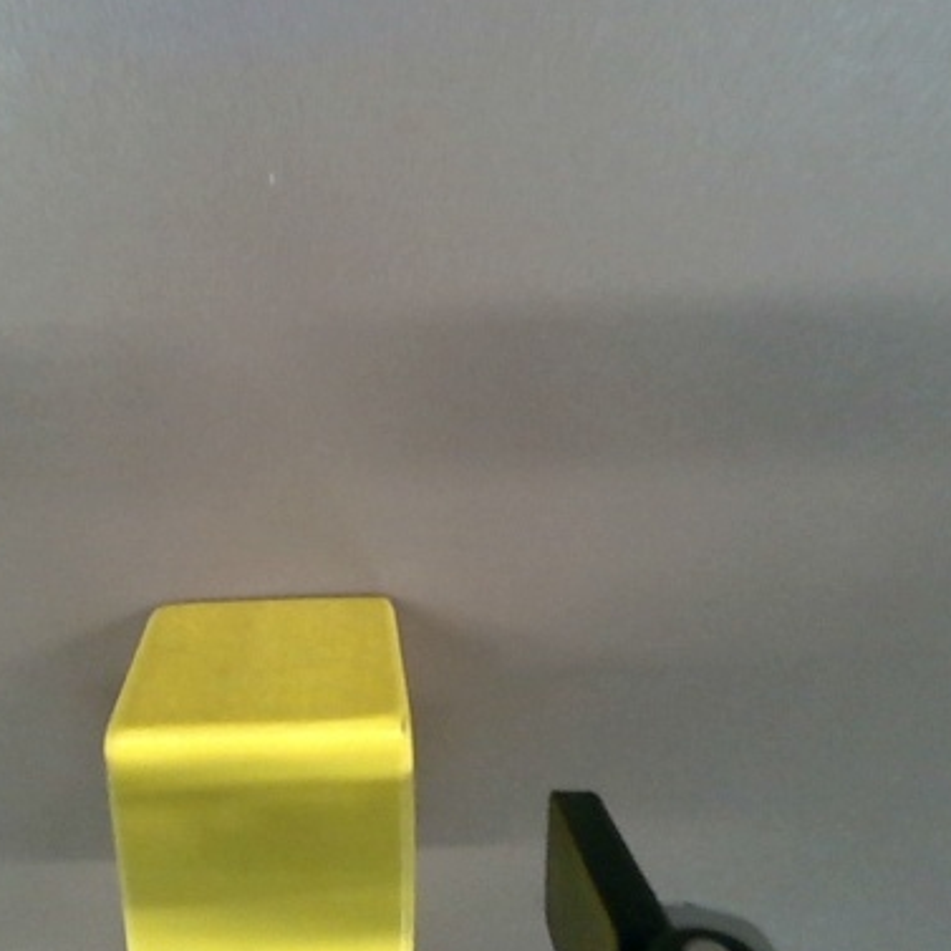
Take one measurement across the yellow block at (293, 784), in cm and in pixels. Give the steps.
Real span ~ 4.9 cm
Endpoints: (110, 791), (413, 781)
Apparent span = sqrt((413 - 110)**2 + (791 - 781)**2) = 303 px
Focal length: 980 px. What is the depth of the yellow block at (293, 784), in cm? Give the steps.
Distance = focal length * real span / apparent span = 980 * 4.9 / 303 = 15.8 cm
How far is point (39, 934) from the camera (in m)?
0.226
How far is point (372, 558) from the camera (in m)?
0.201
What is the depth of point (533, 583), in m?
0.203
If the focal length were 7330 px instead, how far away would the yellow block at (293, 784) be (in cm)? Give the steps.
Distance = focal length * real span / apparent span = 7330 * 4.9 / 303 = 118.5 cm
